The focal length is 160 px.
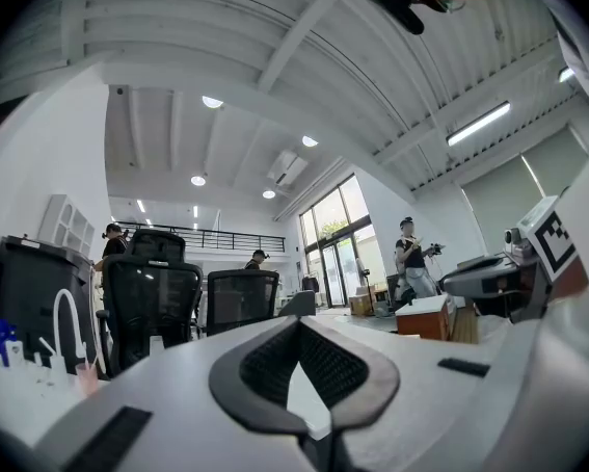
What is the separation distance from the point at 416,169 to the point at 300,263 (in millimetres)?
5417

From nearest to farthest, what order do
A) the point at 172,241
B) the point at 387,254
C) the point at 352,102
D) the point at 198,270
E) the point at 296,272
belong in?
1. the point at 172,241
2. the point at 198,270
3. the point at 352,102
4. the point at 387,254
5. the point at 296,272

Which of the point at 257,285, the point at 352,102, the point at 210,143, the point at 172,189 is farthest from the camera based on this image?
the point at 172,189

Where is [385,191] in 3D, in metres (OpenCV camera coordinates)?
(2.530, -1.244, 3.888)

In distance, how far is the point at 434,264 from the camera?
274.1cm

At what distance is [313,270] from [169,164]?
7021 mm

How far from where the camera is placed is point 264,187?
22.936 feet

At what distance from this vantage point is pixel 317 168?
5.615 meters

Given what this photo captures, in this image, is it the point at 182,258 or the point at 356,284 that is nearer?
the point at 182,258

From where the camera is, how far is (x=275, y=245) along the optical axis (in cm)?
747.6

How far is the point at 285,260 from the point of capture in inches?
288.77

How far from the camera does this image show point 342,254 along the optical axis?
5331 millimetres

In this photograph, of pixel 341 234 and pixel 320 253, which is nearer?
pixel 341 234

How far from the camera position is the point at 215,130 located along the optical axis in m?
4.039

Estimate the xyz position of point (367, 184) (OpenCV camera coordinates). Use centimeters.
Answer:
(221.7, -159.0, 440.2)

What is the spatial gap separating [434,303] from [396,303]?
1943mm

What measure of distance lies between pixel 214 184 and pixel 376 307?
7.061m

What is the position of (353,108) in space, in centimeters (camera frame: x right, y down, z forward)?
(66.7, -146.4, 143.8)

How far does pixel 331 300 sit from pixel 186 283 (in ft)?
18.068

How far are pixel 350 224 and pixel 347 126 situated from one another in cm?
377.4

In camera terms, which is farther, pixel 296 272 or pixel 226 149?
pixel 296 272

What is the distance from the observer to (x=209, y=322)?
79.2 cm

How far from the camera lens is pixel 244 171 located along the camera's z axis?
5.806 meters
